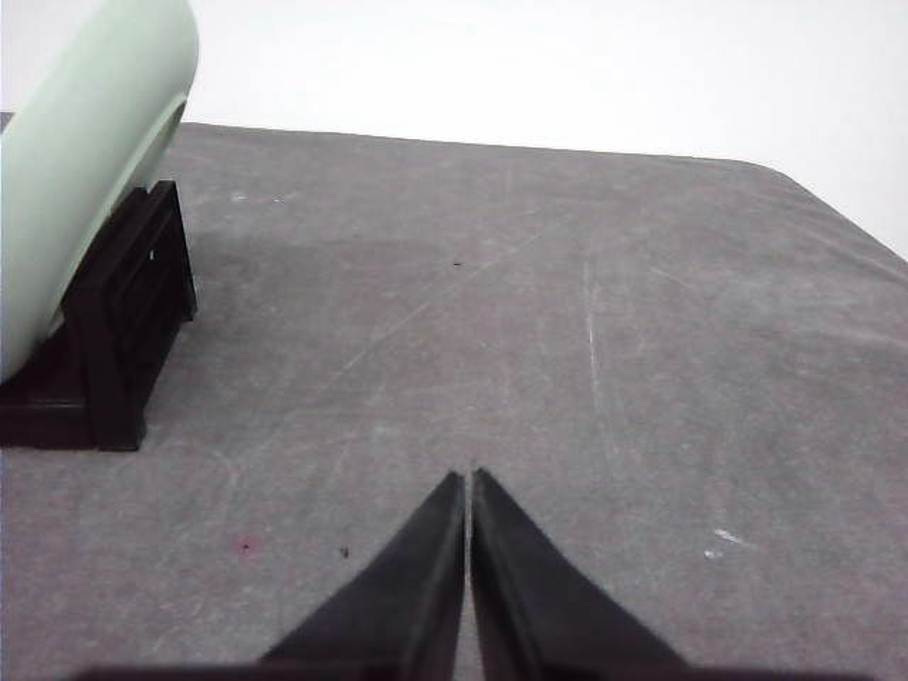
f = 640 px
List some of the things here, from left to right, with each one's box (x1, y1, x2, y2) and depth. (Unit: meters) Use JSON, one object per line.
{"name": "black wooden rack", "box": [0, 180, 196, 451], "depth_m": 0.258}
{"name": "pale green plate", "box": [0, 0, 199, 382], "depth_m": 0.205}

